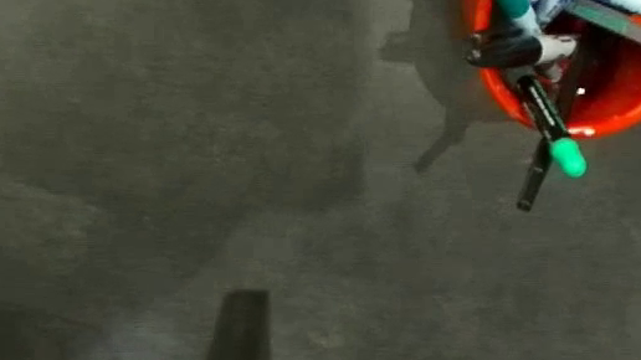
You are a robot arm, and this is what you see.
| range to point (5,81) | 0.456 m. |
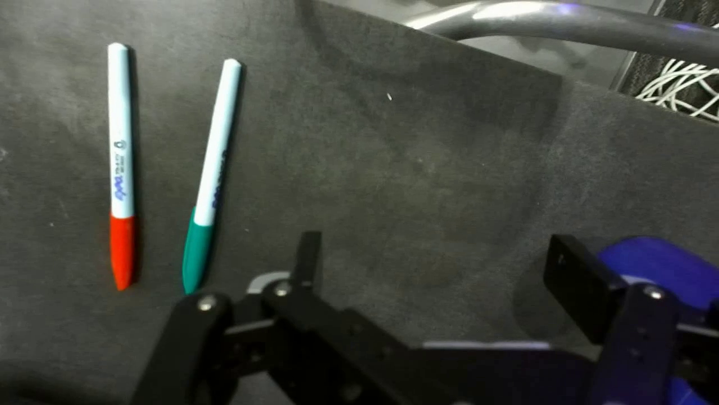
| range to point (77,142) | 0.223 m. |
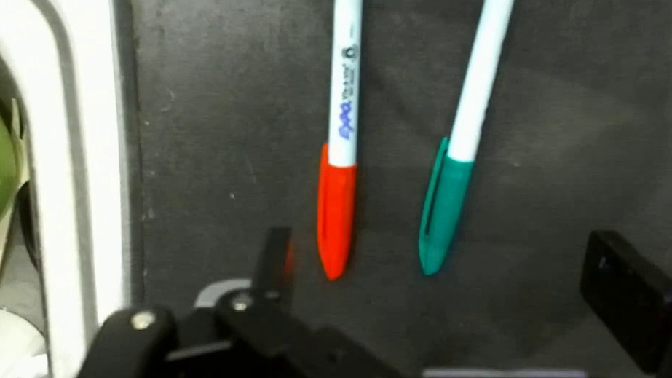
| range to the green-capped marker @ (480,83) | 0.189 m. |
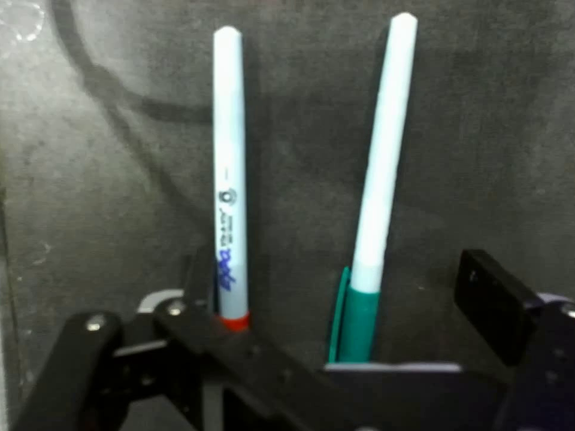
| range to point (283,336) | 0.170 m. |
